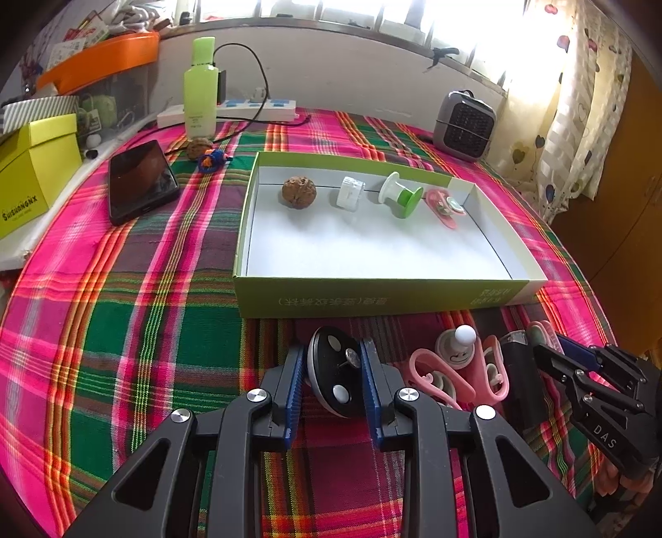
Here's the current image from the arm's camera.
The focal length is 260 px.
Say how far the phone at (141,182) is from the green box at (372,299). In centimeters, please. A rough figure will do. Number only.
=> 25
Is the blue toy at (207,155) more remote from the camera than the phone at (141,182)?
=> yes
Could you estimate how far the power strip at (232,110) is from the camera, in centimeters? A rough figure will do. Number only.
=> 33
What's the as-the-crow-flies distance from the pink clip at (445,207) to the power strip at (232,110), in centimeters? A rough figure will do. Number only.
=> 36
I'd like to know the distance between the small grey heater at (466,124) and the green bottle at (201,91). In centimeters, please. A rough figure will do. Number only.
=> 44
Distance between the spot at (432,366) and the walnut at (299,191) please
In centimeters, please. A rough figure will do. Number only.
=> 16
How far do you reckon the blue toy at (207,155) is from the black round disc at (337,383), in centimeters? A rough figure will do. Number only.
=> 25
